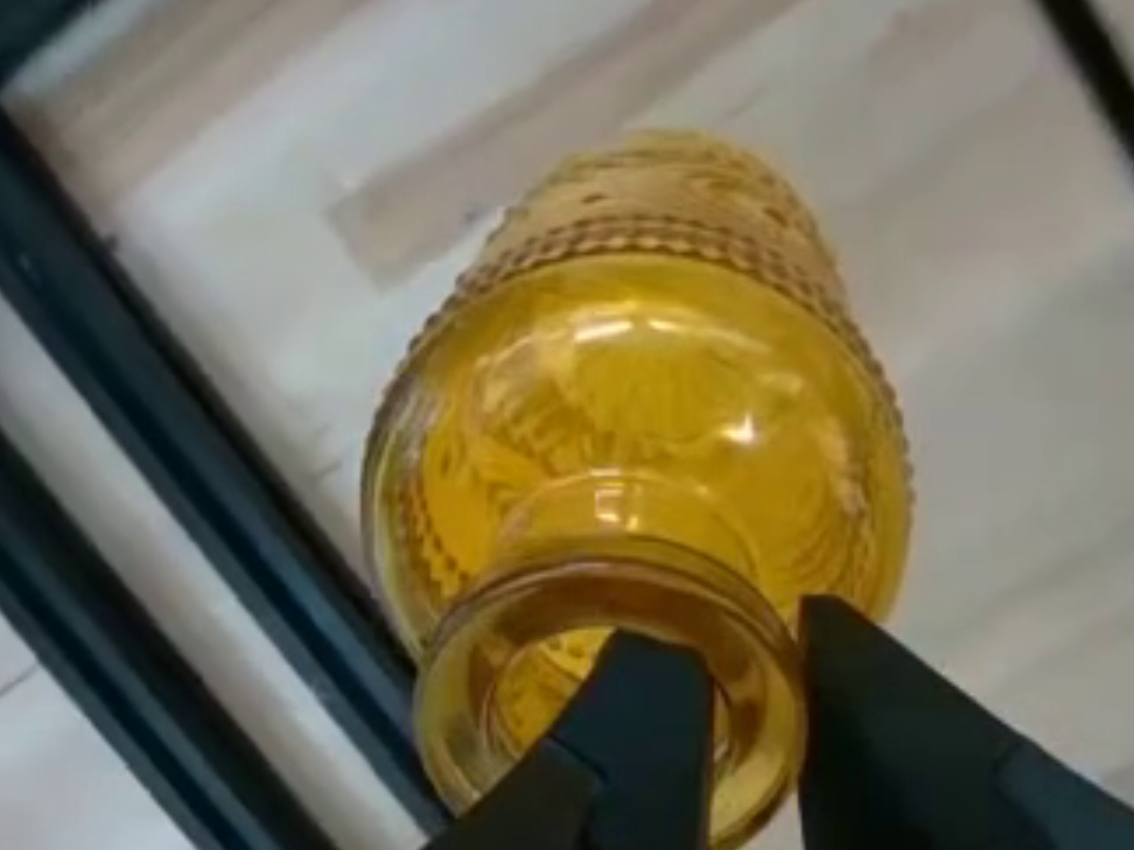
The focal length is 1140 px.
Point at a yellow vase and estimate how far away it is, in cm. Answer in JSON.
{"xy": [638, 449], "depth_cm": 11.6}
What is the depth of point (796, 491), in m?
0.118
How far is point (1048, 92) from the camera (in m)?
0.263
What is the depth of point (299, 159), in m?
0.276
